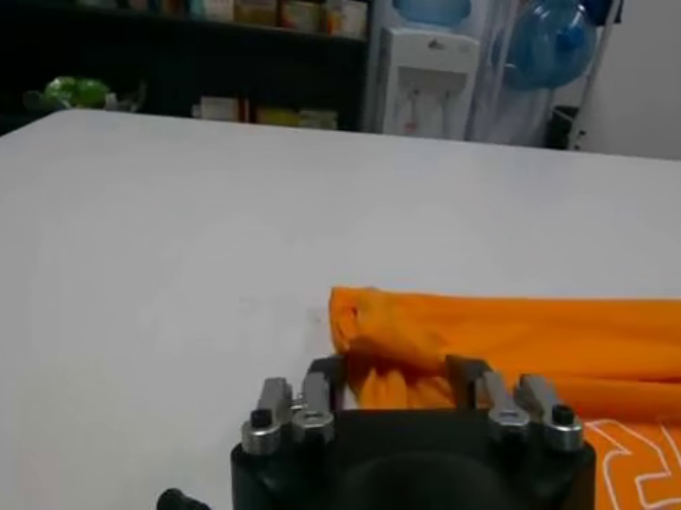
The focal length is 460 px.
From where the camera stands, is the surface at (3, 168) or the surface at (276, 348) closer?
The surface at (276, 348).
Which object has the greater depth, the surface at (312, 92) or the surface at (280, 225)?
The surface at (312, 92).
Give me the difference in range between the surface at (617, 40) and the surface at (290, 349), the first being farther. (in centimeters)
151 centimeters.
